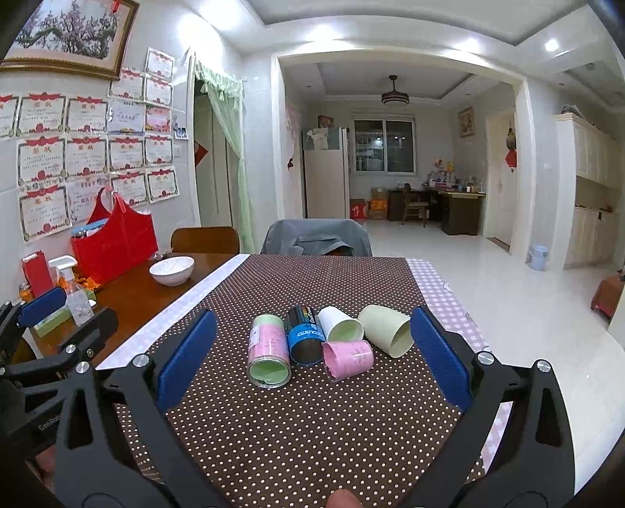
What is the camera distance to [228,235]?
1.13m

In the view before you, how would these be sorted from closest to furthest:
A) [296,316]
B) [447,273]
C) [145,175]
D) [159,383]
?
[159,383]
[296,316]
[145,175]
[447,273]

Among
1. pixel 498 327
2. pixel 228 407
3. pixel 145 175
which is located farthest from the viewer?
pixel 498 327

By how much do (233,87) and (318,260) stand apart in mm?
2132

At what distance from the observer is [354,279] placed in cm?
70.7

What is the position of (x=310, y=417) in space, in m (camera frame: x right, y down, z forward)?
(-0.004, 0.250, 0.278)

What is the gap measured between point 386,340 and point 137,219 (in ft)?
3.46

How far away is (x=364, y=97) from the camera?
425.5 centimetres

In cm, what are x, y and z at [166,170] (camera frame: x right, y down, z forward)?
(-93.3, -45.6, 128.0)

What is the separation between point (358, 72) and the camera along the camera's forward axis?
3.12 meters

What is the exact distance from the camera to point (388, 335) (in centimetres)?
36.9

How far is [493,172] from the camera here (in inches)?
118.16

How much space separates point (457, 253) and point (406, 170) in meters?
2.65

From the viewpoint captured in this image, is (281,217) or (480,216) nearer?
(281,217)

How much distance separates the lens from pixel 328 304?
58.3 cm

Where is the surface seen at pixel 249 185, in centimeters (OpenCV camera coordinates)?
(-68.4, -60.9, 248.7)

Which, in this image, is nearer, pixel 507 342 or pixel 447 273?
pixel 507 342

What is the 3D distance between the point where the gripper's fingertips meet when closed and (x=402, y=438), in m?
0.27

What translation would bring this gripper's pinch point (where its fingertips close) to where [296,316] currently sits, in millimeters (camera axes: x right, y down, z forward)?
(-32, 101, 302)

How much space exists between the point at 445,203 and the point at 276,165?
2.90m

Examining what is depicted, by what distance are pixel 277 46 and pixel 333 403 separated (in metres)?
3.04

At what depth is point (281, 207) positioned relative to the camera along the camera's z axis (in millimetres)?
2578

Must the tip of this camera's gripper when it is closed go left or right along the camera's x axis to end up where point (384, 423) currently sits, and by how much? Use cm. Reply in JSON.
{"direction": "right", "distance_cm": 9.8}

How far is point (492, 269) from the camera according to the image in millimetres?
2180

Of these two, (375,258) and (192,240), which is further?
(192,240)

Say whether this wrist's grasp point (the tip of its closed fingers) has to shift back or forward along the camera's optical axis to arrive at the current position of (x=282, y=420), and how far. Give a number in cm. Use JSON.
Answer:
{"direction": "forward", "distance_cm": 14.2}

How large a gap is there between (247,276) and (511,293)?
90.86 inches
